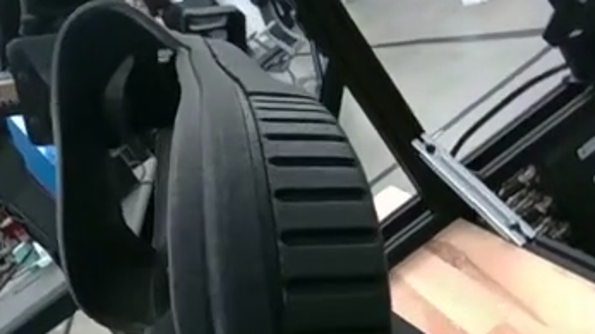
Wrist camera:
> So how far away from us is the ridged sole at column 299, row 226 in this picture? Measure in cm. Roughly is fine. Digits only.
7
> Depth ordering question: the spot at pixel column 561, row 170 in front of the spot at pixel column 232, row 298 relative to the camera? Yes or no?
No.
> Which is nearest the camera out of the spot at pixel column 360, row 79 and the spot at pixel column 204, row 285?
spot at pixel column 204, row 285
